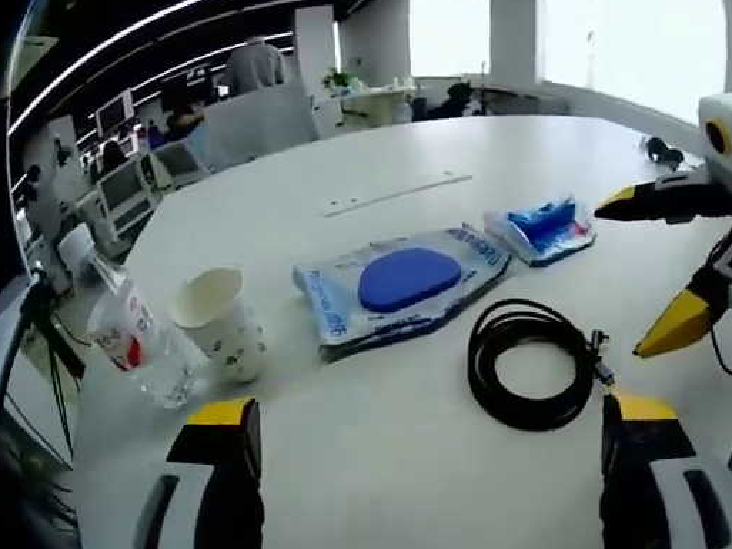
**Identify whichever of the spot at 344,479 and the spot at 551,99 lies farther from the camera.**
the spot at 551,99

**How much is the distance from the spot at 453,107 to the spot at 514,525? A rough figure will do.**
2.8 metres

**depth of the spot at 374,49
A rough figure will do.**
4.3 metres

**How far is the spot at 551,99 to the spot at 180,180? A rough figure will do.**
3.1 metres

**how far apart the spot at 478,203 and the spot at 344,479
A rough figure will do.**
0.4 metres

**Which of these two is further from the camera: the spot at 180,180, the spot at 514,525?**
the spot at 180,180

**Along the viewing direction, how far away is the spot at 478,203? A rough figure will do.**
0.4 metres

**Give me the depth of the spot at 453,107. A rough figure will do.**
2.3 metres

